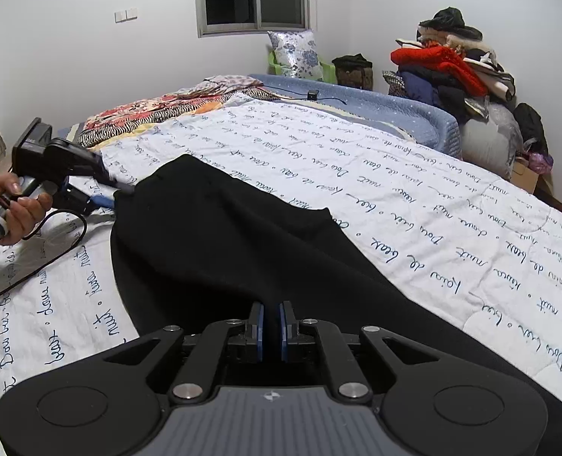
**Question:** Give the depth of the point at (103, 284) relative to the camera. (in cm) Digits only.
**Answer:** 25.1

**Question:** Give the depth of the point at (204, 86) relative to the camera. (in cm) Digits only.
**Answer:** 123.5

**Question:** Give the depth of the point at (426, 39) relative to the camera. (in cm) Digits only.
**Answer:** 158.0

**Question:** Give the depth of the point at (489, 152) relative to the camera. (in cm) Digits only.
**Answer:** 142.4

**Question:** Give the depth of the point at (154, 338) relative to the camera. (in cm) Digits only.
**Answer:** 7.7

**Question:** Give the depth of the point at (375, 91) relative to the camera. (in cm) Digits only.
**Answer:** 264.4

